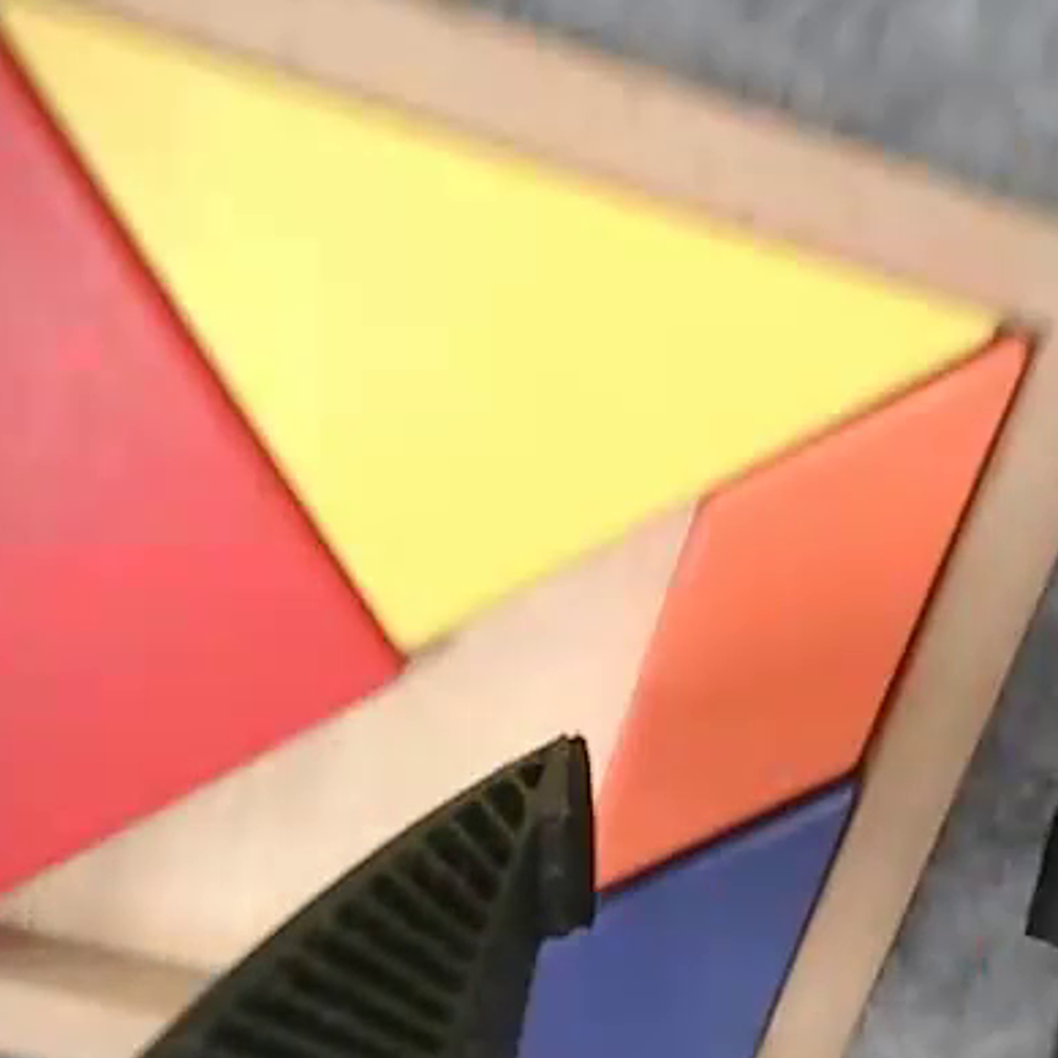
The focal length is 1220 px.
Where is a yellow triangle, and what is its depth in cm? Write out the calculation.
Location: (477, 395)
Endpoints: (354, 580), (499, 150)
Apparent size = √((499 - 354)² + (580 - 150)²) = 454 px
True size ≈ 4.6 cm
Distance = focal length × true size / apparent size = 1220 × 4.6 / 454 = 12.4 cm
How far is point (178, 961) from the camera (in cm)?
15.1
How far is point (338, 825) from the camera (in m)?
0.145
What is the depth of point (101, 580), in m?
0.129
